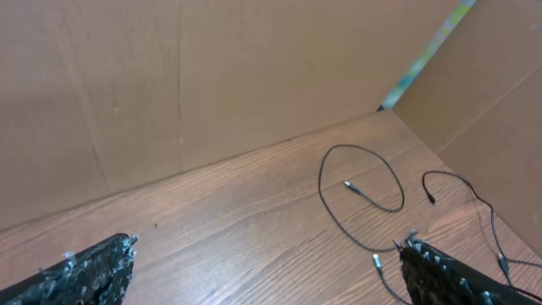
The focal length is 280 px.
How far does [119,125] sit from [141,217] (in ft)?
0.668

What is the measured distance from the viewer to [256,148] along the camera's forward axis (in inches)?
28.61

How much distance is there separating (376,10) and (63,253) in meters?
0.742

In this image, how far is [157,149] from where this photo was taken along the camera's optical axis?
0.540m

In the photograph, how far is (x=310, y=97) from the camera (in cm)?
67.3

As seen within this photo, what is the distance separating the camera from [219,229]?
0.578 m

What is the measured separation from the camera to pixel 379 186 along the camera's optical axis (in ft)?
2.449

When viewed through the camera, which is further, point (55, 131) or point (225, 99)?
point (225, 99)

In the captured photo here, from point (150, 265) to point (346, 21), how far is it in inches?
23.17

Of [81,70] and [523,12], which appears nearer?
[81,70]

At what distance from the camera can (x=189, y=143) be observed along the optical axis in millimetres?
574

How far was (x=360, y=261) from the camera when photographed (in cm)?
60.3

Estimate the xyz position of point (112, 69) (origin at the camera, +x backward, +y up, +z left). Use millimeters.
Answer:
(-376, 113, 215)

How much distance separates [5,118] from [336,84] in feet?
2.022

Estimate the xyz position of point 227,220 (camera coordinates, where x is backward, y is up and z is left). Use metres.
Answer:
(-0.594, -0.144, 0.092)

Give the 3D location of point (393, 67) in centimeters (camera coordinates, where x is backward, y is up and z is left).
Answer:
(-77.3, 23.7, -34.2)

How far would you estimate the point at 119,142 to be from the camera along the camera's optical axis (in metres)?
0.478

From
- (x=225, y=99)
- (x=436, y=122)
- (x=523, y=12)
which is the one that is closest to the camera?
(x=225, y=99)

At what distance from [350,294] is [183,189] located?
1.345 ft

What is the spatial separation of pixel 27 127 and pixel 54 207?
0.205m

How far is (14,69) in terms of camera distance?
12.50 inches

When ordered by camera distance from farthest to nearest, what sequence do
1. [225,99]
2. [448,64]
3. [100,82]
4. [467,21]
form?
[448,64] > [467,21] > [225,99] > [100,82]

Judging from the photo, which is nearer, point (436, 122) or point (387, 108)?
point (436, 122)
